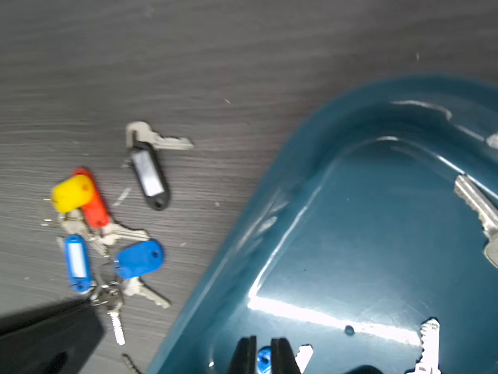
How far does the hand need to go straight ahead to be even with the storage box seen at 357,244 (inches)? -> 2.7 in or so.
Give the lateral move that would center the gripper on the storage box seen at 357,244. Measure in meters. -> 0.049 m right to line up with the storage box seen at 357,244.
